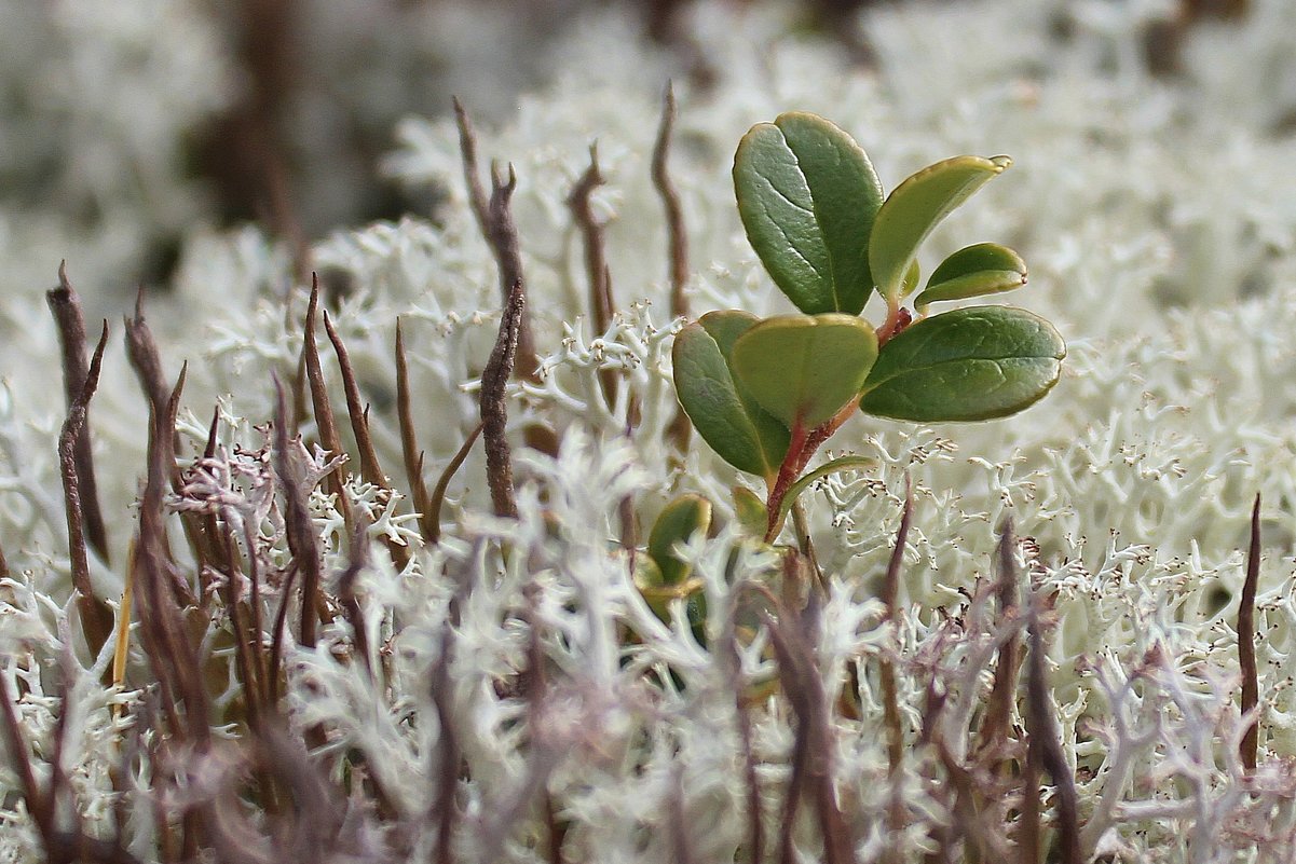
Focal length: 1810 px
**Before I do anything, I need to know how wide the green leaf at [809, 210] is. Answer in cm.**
About 0.9 centimeters

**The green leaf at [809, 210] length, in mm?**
About 13 millimeters

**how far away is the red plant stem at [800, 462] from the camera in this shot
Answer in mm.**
About 113 millimeters

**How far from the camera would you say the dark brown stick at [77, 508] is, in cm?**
About 11.6 centimeters

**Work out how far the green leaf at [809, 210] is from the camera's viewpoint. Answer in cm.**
About 11.5 centimeters

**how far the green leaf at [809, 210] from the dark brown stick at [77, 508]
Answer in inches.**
About 2.0 inches

